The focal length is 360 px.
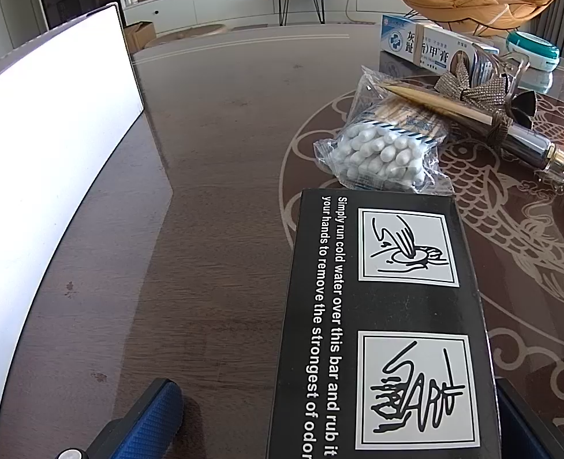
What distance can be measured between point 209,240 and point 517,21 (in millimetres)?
2032

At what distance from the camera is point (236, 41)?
406 millimetres

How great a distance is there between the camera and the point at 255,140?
220 millimetres

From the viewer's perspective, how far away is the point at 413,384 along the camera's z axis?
74mm

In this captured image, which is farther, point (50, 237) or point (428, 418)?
point (50, 237)

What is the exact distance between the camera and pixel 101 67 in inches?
8.39

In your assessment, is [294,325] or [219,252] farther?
[219,252]

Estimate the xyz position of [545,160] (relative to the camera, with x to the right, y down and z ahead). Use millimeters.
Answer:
(152, -48, 166)

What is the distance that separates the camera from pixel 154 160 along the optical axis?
8.74 inches

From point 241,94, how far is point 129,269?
179mm

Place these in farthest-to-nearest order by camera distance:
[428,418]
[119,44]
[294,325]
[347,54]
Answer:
[347,54] > [119,44] > [294,325] > [428,418]

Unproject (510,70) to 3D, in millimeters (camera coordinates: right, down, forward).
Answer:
(148, -116, 188)

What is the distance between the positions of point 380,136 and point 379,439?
0.134 m

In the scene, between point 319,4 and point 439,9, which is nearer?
point 439,9

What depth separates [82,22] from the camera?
180 mm

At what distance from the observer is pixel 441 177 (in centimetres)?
15.7

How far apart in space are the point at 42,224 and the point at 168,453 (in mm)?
139

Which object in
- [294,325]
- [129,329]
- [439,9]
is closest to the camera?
[294,325]

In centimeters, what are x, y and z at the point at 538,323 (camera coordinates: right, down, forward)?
(10.4, 3.5, 11.3)

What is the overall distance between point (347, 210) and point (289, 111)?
150 mm

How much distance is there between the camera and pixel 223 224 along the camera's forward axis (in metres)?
0.170

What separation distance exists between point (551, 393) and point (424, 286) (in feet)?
0.236

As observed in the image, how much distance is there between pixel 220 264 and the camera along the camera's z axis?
0.153 metres
